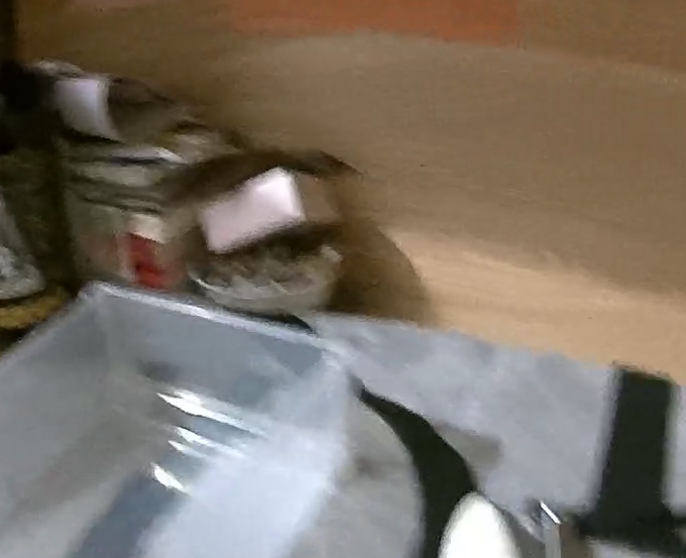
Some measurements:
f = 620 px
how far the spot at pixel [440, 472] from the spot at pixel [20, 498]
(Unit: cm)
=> Just about 22.8 cm.
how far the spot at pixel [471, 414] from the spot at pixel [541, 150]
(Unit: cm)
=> Just about 18.1 cm.
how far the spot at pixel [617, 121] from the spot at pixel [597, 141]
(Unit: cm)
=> Just about 1.9 cm.
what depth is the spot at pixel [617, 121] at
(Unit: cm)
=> That's 36.6 cm.
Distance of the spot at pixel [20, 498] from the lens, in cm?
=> Its depth is about 28.8 cm.
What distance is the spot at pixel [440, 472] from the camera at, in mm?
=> 306 mm.
